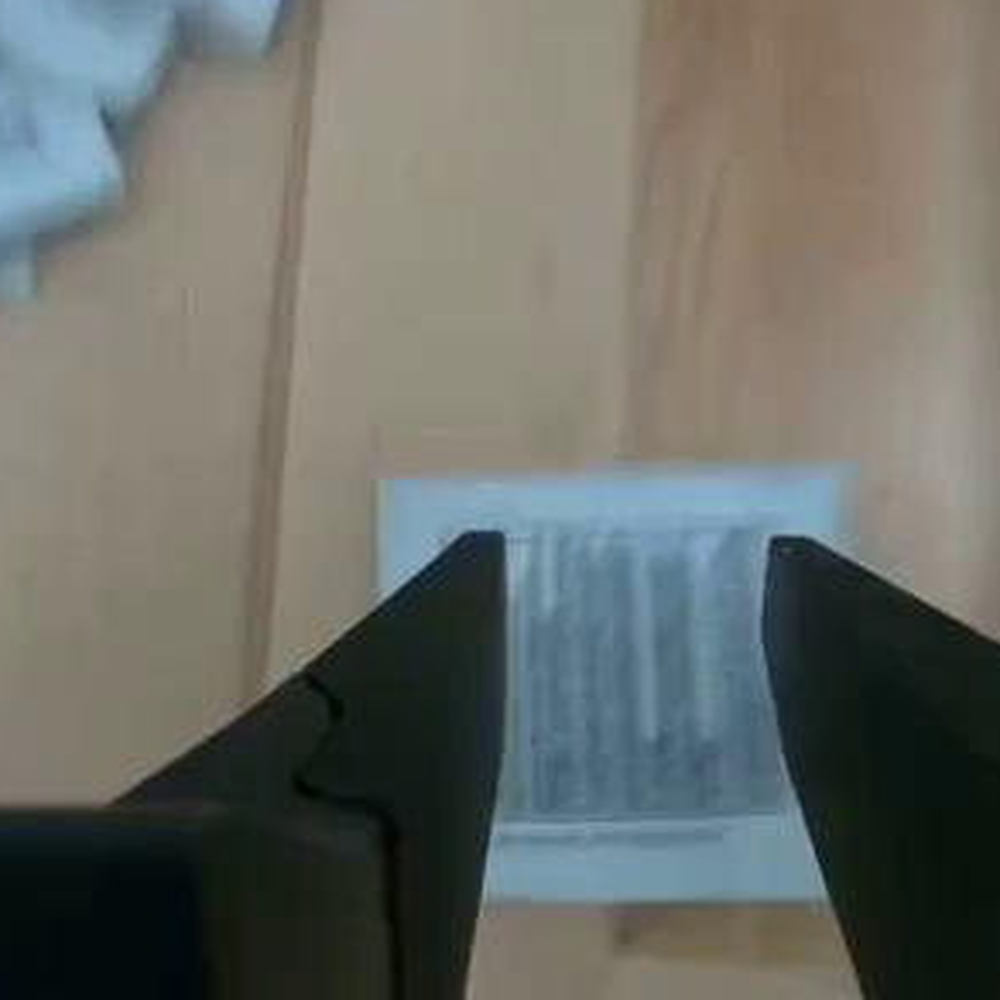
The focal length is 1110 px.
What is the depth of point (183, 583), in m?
0.14
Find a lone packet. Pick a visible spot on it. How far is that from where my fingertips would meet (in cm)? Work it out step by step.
Where the fingertips would meet: at (640, 578), depth ≈ 10.9 cm
Lone packet: at (642, 666), depth ≈ 13.4 cm
Ahead = object depth − fingertip depth = 13.4 − 10.9 = 2.5 cm
Right of the fingertips ≈ 0.3 cm
Down from the fingertips ≈ 1.5 cm
Total distance = √(ahead² + right² + down²) = √(2.5² + 0.3² + 1.5²) = 2.9 cm
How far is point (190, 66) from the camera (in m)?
0.15
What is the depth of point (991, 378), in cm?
13.9
